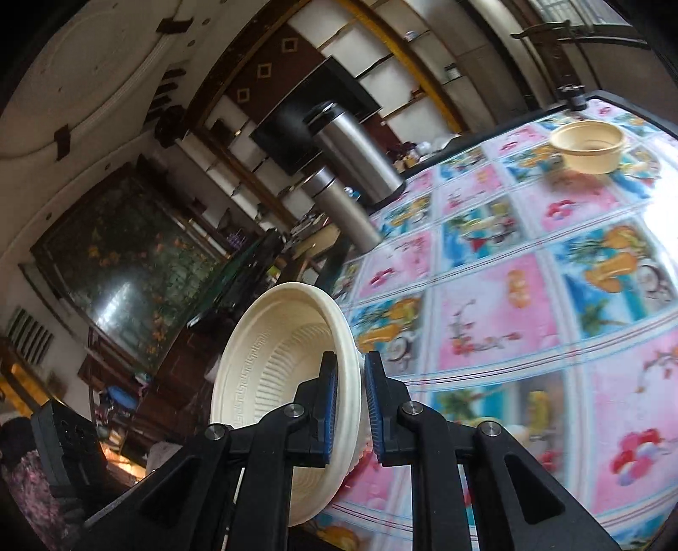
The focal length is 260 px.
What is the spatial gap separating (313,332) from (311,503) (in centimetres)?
11.2

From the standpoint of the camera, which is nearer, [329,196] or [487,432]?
[487,432]

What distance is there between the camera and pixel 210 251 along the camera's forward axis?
3.172 meters

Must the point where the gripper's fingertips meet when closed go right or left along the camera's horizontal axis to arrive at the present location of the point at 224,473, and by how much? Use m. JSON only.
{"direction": "left", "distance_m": 0.035}

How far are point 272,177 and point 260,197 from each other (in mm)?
289

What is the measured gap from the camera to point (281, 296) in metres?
0.163

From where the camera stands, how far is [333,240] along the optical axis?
2.715 metres

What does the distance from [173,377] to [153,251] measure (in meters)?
1.509

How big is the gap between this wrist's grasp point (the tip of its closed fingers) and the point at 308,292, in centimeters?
4.4

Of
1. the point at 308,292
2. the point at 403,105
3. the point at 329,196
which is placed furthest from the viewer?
the point at 403,105

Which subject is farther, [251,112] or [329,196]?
[251,112]

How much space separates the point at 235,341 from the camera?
18.4cm

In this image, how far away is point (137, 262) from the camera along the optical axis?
2.309 metres

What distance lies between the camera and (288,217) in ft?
10.067

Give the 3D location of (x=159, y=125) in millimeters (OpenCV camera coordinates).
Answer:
(-2308, -2062, 2110)

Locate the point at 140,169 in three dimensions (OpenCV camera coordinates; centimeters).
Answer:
(-284.0, -168.2, 246.5)

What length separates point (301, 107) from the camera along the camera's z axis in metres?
1.967

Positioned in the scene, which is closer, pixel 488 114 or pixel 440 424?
pixel 440 424

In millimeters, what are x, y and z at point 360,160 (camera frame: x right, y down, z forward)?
(36, -317, 575)

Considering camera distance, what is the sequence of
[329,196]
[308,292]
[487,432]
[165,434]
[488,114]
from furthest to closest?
[488,114], [165,434], [329,196], [308,292], [487,432]

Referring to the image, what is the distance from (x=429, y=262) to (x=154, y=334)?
298.8 cm

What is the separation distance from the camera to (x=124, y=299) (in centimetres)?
209.6

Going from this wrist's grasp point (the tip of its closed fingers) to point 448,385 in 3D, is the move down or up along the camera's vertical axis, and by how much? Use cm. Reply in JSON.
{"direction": "down", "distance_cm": 5.1}

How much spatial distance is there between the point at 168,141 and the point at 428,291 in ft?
11.906

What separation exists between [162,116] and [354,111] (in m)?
2.396

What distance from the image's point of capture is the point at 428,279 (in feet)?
1.116

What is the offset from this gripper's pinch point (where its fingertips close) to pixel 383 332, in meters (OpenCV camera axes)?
(0.047, 0.017, 0.202)
